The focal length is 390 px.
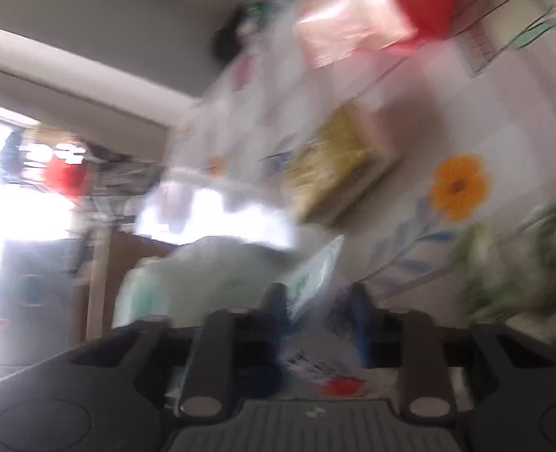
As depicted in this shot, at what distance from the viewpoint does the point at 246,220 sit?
41.6cm

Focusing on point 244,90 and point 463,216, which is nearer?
point 463,216

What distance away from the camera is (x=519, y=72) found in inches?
7.04

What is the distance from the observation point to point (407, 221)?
233mm

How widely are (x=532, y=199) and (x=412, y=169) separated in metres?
0.09

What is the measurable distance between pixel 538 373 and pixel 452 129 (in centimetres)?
18.9

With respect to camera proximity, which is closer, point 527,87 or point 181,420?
point 181,420

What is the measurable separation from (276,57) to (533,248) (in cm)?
39.4

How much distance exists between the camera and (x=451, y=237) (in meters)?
0.20

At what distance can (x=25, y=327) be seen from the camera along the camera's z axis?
2.42m

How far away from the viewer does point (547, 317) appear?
0.12 metres

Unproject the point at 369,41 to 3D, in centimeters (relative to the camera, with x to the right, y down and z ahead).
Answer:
(5.9, -12.2, 23.2)

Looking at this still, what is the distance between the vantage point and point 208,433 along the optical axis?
5.4cm

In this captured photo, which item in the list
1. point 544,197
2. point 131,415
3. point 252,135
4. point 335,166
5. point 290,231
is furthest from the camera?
point 252,135

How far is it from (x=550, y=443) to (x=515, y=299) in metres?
0.10

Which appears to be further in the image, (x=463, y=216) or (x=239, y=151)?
(x=239, y=151)

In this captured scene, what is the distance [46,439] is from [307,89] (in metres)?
0.37

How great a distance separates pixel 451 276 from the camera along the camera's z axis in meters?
0.20

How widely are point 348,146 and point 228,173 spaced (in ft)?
0.86

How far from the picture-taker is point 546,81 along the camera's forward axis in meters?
0.16

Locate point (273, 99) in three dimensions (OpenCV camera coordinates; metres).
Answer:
(-0.007, -0.141, 0.422)

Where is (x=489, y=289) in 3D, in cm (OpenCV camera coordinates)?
(8.3, 2.6, 13.7)

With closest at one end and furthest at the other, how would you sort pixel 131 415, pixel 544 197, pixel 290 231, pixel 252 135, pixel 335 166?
pixel 131 415 → pixel 544 197 → pixel 335 166 → pixel 290 231 → pixel 252 135
